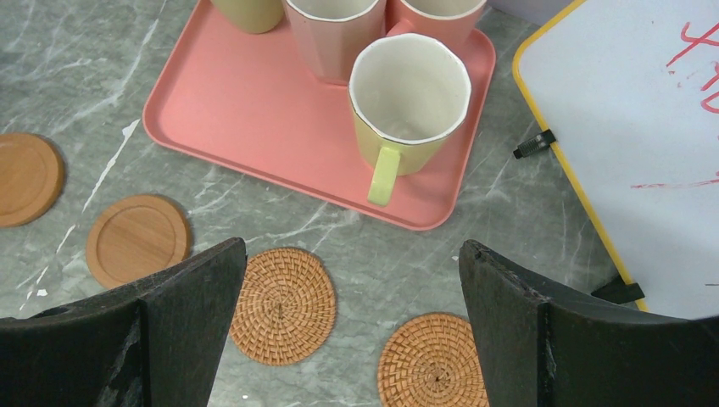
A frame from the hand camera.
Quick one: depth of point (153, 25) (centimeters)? Approx. 37.9 centimeters
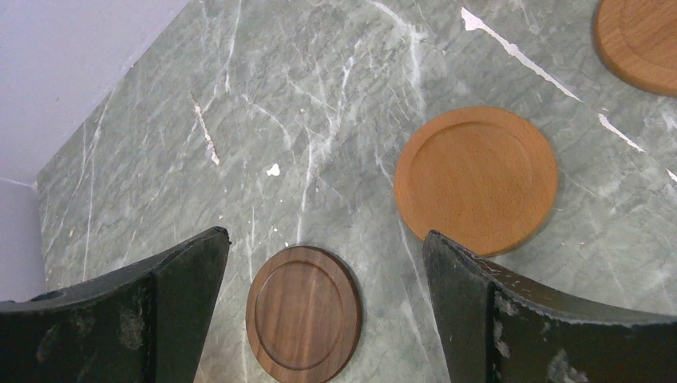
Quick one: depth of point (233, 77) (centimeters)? Approx. 32.9 centimeters
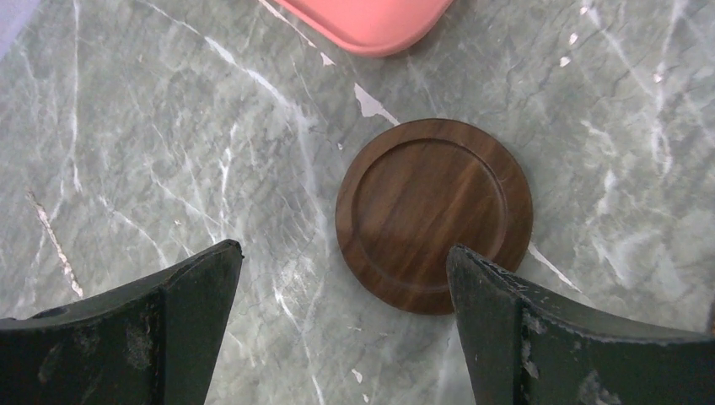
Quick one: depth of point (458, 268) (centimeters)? Approx. 13.3 centimeters
